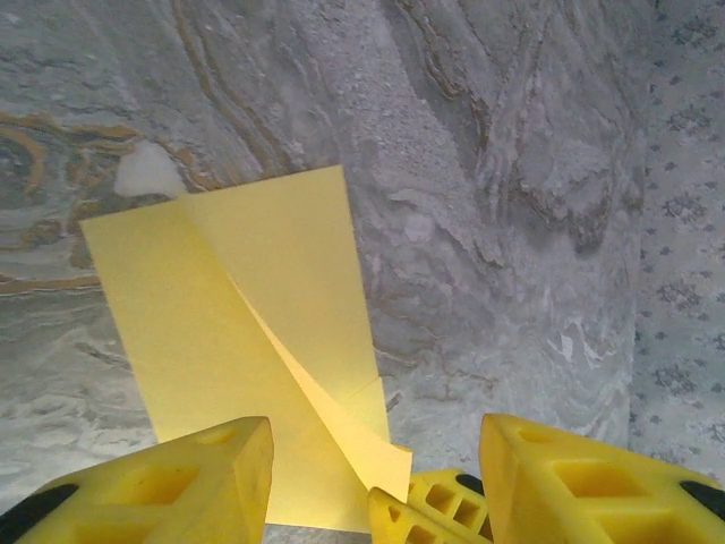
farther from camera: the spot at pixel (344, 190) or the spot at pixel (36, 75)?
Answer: The spot at pixel (344, 190)
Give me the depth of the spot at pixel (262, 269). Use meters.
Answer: 0.165 m
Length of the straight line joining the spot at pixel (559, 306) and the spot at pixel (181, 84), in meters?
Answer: 0.331 m
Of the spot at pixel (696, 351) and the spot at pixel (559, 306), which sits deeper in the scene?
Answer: The spot at pixel (696, 351)
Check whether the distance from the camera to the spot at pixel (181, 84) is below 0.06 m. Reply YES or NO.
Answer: NO
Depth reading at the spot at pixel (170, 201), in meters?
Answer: 0.140 m
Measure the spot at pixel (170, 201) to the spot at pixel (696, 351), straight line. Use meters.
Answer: 0.652 m
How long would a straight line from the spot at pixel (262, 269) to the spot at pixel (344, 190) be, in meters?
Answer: 0.053 m
